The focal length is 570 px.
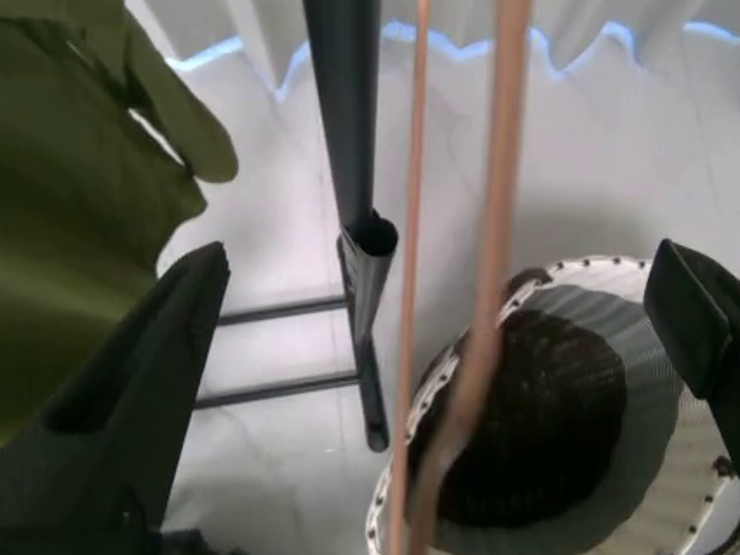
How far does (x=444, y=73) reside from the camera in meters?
1.186

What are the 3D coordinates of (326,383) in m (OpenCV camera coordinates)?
(-0.082, 0.199, 1.058)

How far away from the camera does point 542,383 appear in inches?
41.21

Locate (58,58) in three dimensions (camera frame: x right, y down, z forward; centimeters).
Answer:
(-20.6, -14.5, 37.4)

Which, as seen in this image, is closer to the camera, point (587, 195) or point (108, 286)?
point (108, 286)

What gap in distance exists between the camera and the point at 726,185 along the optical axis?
3.881ft

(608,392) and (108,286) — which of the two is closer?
(108,286)

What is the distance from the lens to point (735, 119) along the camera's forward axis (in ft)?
4.014

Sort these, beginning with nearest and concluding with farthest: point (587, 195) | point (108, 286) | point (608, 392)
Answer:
point (108, 286), point (608, 392), point (587, 195)

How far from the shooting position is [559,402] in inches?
40.14

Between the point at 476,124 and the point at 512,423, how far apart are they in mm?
615

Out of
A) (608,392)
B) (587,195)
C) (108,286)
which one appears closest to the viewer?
(108,286)

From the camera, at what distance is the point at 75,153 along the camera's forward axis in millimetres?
401

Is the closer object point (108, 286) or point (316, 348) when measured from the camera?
point (108, 286)

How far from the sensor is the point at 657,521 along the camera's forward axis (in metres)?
0.644

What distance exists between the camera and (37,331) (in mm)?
374

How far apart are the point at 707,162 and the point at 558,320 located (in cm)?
59.0

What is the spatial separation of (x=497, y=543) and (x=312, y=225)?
2.156ft

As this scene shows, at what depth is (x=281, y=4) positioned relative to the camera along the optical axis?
0.970 metres

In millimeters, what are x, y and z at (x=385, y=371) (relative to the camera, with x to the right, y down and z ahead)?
(29, 178, 1062)

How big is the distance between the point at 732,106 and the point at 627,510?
0.993m

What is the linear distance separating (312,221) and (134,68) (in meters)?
0.693

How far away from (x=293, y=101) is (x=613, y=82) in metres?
0.708
